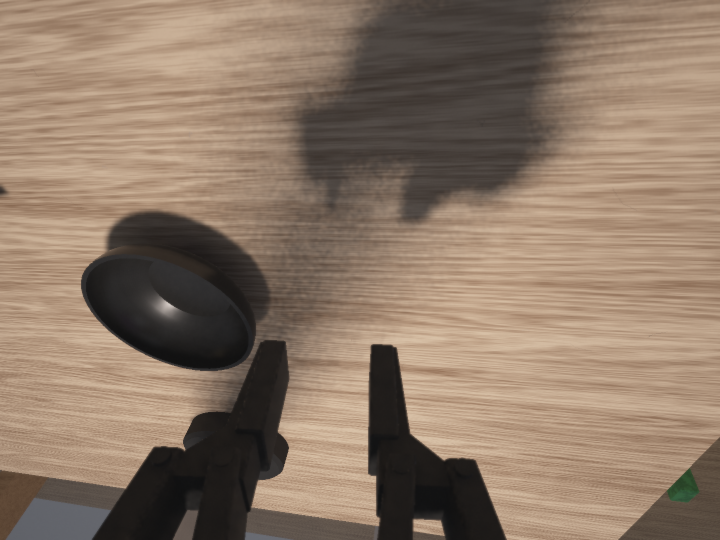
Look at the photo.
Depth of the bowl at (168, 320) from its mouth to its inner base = 24 millimeters
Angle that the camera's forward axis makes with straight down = 44°
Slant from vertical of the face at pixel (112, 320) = 9°
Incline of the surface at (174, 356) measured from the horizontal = 81°
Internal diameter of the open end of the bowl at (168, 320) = 87 millimeters
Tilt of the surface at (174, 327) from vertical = 52°
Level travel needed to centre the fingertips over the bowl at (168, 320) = 112 millimeters
